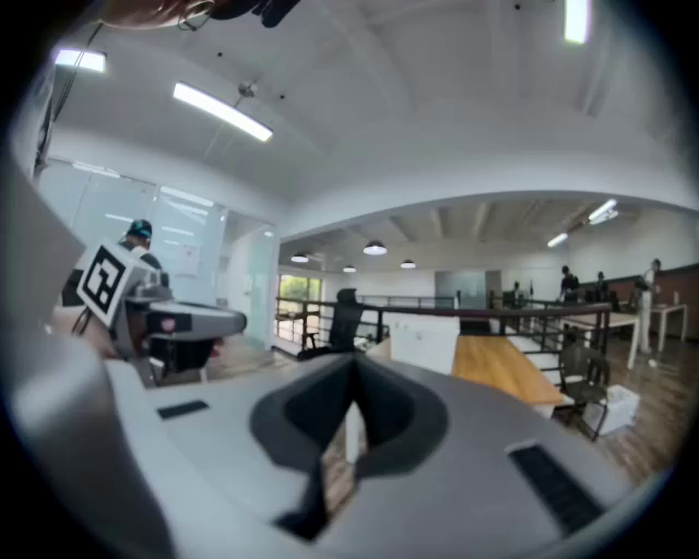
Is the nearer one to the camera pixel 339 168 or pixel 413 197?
pixel 413 197

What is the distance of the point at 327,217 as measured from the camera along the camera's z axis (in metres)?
2.467

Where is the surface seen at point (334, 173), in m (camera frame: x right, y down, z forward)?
(-0.319, -1.746, 2.560)

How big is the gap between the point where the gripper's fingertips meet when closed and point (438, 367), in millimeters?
840

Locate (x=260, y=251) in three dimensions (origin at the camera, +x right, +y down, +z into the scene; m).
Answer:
(-1.892, -0.445, 3.050)

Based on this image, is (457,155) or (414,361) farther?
(457,155)

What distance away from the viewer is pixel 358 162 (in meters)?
2.296

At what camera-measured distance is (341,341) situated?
1.799 metres

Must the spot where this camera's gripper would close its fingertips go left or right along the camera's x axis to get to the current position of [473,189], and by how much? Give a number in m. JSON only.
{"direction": "right", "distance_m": 1.273}

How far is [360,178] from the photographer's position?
2228 mm

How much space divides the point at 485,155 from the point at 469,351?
2.058 meters

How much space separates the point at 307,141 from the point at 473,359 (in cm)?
355.2

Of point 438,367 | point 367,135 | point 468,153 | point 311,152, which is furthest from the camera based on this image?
point 311,152

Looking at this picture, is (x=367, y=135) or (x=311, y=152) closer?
(x=367, y=135)

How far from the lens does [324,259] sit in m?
6.427

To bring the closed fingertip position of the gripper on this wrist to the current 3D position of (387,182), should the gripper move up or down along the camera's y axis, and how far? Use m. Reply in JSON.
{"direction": "up", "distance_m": 1.255}

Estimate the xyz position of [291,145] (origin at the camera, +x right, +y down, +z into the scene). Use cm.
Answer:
(-118.3, -243.7, 252.7)

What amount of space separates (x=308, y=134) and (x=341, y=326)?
10.254 ft

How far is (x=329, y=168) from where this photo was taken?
2649 mm

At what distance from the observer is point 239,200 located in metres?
2.355

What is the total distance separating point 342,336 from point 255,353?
1879 millimetres

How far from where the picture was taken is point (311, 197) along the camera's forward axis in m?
2.808

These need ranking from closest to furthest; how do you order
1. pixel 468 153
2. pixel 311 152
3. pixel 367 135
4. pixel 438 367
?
pixel 438 367 < pixel 468 153 < pixel 367 135 < pixel 311 152

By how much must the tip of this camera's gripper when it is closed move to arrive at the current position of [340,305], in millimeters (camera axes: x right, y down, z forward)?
(-152, 338, 1867)

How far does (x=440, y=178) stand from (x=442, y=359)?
6.091ft

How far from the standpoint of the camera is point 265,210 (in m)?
2.769

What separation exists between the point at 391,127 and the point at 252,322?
4.306 m
